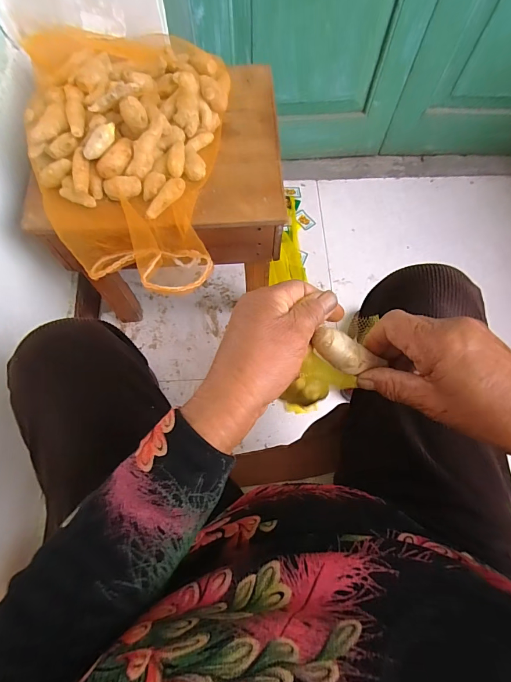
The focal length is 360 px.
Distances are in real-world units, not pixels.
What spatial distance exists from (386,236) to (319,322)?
86.3 centimetres

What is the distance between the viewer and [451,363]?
216 millimetres

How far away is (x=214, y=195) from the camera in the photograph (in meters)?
0.559

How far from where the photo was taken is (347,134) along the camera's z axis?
3.474 ft

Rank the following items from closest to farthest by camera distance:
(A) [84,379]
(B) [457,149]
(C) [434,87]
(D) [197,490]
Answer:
(D) [197,490]
(A) [84,379]
(C) [434,87]
(B) [457,149]

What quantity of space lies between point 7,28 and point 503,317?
1.249 metres

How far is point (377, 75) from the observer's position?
90.5 cm

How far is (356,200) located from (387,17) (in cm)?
40.2

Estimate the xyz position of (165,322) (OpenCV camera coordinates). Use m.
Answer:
(-0.232, -0.047, 0.939)

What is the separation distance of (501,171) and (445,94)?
343mm

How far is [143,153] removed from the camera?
1.772ft

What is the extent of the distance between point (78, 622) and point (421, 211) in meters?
1.153

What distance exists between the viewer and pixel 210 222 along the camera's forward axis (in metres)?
0.547

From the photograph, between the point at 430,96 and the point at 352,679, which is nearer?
the point at 352,679

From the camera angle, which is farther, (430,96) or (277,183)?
(430,96)

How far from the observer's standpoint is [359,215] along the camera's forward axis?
3.444 ft

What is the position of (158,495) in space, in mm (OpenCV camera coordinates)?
(-57, 90, 212)

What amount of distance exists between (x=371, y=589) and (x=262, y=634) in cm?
7.2

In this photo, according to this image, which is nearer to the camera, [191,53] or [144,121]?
[144,121]

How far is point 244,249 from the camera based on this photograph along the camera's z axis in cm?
64.3

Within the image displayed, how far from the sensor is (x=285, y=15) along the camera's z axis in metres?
0.777

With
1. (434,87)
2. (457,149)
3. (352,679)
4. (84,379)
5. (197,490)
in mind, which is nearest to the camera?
(352,679)

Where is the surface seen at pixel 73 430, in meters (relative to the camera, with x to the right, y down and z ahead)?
(-0.188, 0.093, 0.376)
